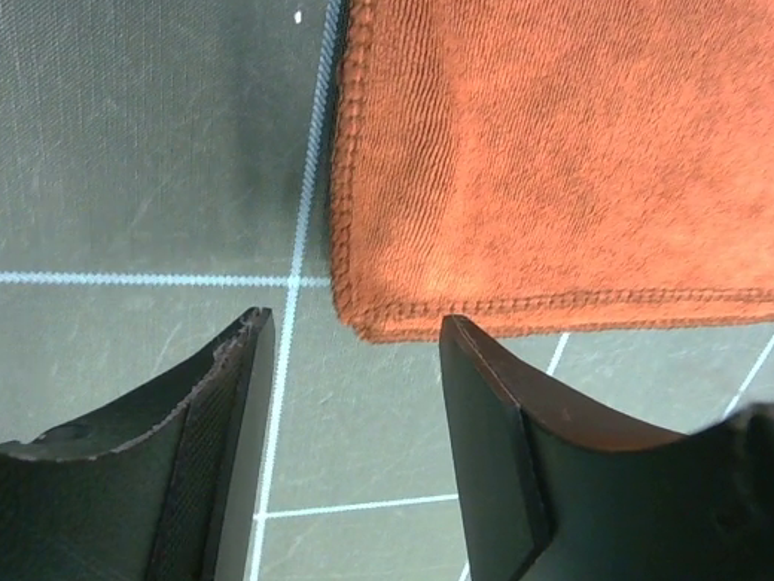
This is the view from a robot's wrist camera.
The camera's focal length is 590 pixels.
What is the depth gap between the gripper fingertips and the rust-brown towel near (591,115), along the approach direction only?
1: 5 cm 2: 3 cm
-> 1
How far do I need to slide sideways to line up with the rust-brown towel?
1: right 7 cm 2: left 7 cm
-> 1
